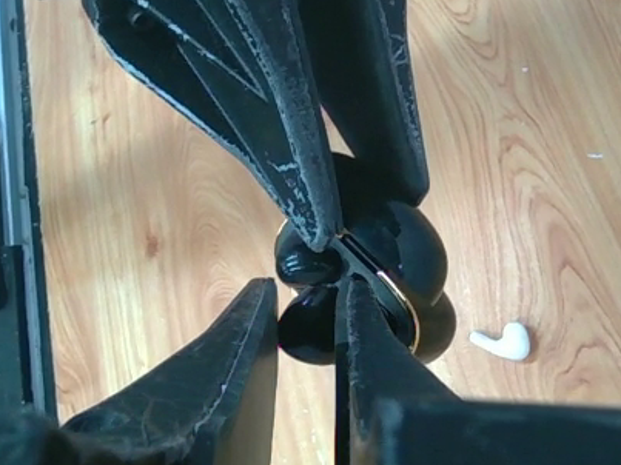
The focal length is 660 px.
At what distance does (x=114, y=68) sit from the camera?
553 mm

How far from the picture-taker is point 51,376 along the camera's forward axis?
512 millimetres

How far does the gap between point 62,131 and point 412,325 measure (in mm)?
498

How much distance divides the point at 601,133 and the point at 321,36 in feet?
0.73

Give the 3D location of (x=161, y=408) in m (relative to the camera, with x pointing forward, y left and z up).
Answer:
(0.077, 0.017, -0.020)

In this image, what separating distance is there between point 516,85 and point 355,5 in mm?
241

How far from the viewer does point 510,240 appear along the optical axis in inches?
13.51

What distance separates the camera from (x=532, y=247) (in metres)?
0.34

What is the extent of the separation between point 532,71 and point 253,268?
20.7 cm

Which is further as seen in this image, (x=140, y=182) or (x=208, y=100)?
(x=140, y=182)

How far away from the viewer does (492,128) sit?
0.36 metres

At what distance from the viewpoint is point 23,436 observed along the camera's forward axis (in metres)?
0.04

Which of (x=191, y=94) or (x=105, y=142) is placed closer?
(x=191, y=94)

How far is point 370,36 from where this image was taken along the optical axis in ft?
0.47

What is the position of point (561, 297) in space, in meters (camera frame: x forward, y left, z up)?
(0.324, -0.124, -0.032)

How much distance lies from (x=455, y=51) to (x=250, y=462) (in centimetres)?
33.1

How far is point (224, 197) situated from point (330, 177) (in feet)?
1.05

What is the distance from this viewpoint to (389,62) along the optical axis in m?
0.15

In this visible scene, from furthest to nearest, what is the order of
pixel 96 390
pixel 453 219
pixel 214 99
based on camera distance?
1. pixel 96 390
2. pixel 453 219
3. pixel 214 99

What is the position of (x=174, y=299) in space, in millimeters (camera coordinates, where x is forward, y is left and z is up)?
(460, 93, -46)

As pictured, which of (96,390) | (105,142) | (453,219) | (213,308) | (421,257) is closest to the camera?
(421,257)

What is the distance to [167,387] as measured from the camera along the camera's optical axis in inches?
3.38
